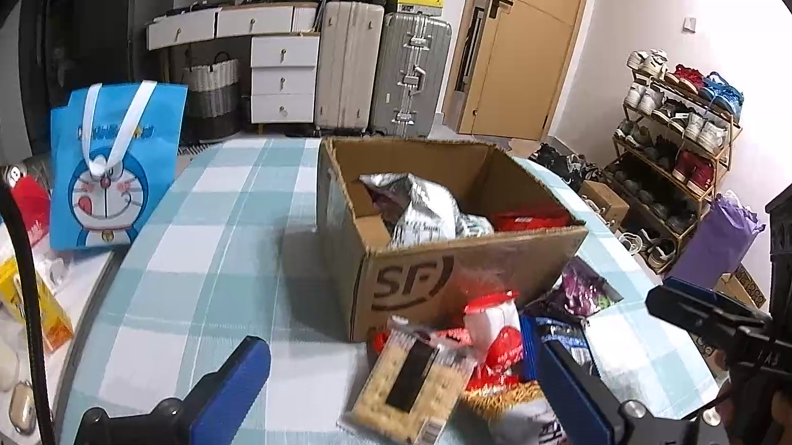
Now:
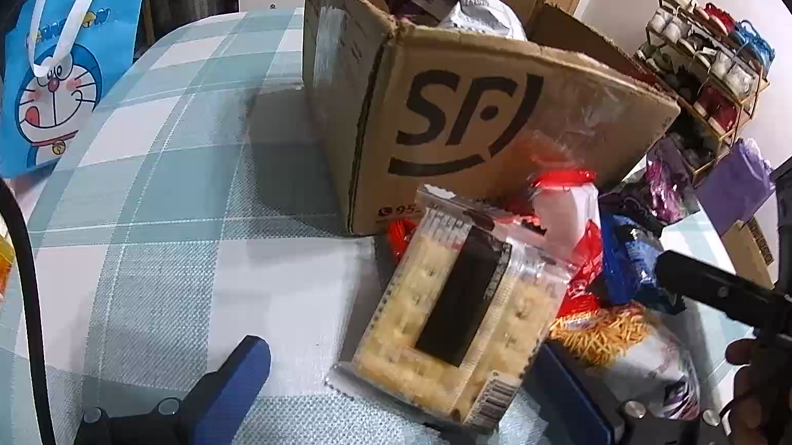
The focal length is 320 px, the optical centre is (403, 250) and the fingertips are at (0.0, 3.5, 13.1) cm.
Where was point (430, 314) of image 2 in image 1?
[393, 385]
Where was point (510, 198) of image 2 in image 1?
[453, 315]
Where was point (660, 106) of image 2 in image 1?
[563, 238]
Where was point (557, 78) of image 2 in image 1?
[464, 253]
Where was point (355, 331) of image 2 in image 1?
[354, 395]
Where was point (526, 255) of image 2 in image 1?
[447, 353]
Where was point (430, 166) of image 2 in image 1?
[395, 306]
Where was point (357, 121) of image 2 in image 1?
[353, 285]
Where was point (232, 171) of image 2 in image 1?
[273, 297]
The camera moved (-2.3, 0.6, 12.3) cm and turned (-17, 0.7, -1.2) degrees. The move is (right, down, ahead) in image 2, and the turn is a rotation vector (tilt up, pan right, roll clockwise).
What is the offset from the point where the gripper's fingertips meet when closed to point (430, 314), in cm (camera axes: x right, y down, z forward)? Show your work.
Same point in image 1: (393, 385)
Lens distortion: small
Without the rotation = (393, 385) rotated by (17, -0.7, 1.2) degrees = (388, 283)
Disparity in x = 388 − 430 = -42 px
Pixels from centre = 388 − 403 = -15 px
Depth = (focal length × move right − pixels from centre × move ahead) ÷ disparity = (320 × (-2.3) − (-15) × 12.3) ÷ (-42) = (-736 − (-184.5)) ÷ (-42) = -551.5 ÷ (-42) = 13.1 cm
Right of the camera = (x − centre x) × depth ÷ focal length = (430 − 403) × 13.1 ÷ 320 = 1.1 cm
Down from the camera = (y − centre y) × depth ÷ focal length = (314 − 250) × 13.1 ÷ 320 = 2.6 cm
From the fingertips = (right, down, depth) − fingertips = (1.1, 2.6, 13.1) − (0.0, 3.5, 13.1) = (1.1, -0.9, 0.0) cm
If I closed now, would that point be between the fingertips? yes
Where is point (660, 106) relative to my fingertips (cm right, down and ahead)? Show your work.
Same point in image 1: (563, 238)
Lens distortion: too large to triangulate
Estimated depth ≈ 14.9 cm
Right of the camera ≈ 17.7 cm
Down from the camera ≈ -9.9 cm
From the fingertips = (right, down, depth) − fingertips = (17.7, -9.9, 14.9) − (0.0, 3.5, 13.1) = (17.7, -13.4, 1.8) cm
If I closed now, would that point be between the fingertips? no
